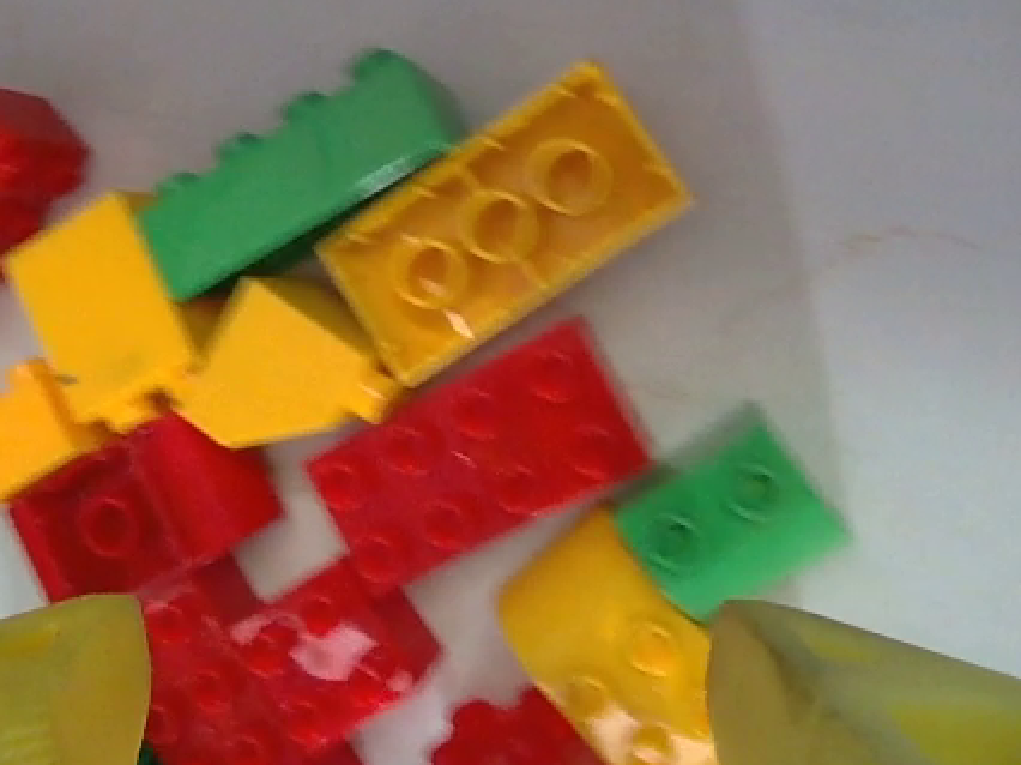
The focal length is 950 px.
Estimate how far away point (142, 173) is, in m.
0.22
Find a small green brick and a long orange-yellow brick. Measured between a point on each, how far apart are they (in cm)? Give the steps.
Small green brick: at (729, 511), depth ≈ 15.8 cm
Long orange-yellow brick: at (497, 221), depth ≈ 17.8 cm
Offset in the image plane ≈ 6.3 cm
Depth offset = 17.8 - 15.8 = 2.0 cm
Straight-line distance = sqrt(offset in the image plane^2 + depth offset^2) = sqrt(6.3^2 + 2.0^2) = 6.6 cm
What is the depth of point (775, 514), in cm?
15.8
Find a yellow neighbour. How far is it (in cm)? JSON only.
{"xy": [626, 667], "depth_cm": 17.6}
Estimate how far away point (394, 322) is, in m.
0.18
